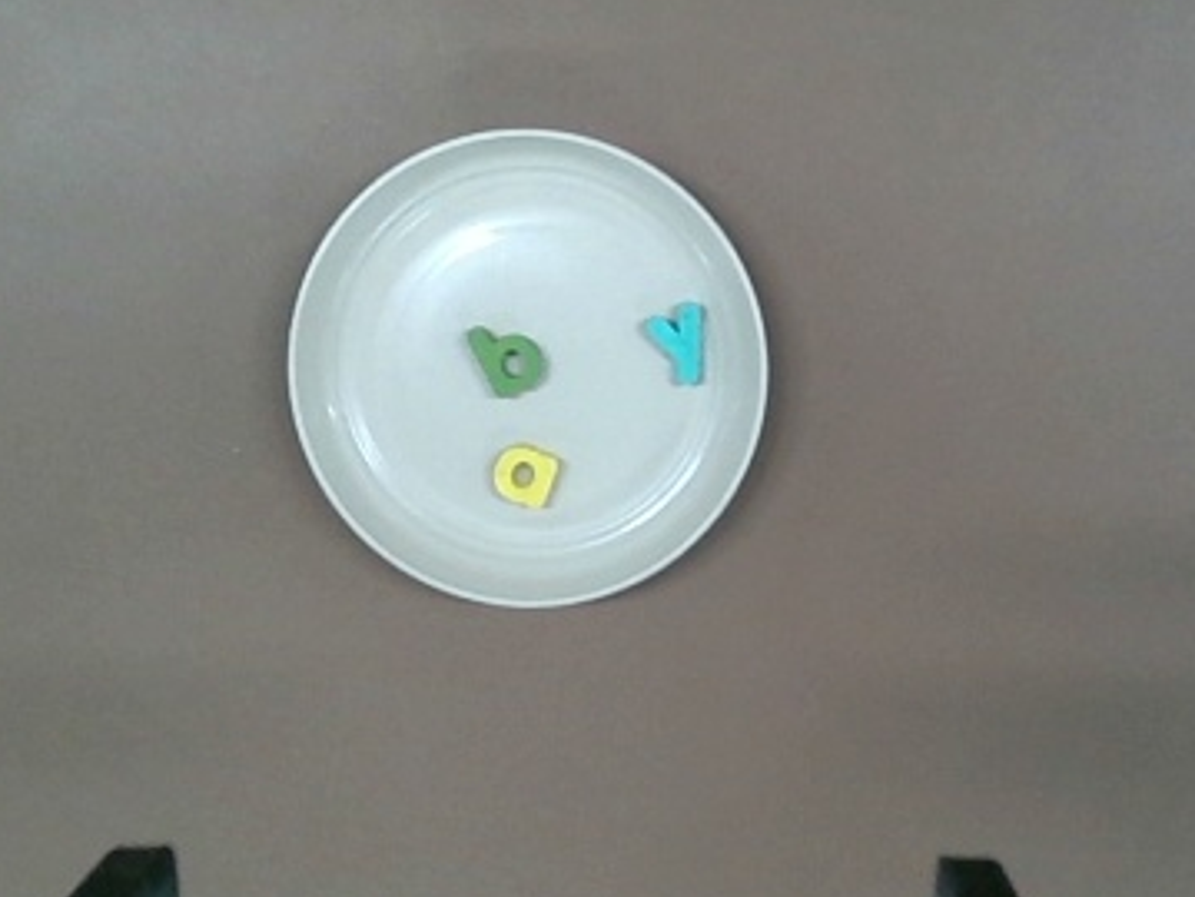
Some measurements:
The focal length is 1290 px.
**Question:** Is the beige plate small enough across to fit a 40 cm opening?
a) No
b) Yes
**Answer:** b

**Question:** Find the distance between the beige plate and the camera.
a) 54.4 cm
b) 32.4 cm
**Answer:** a

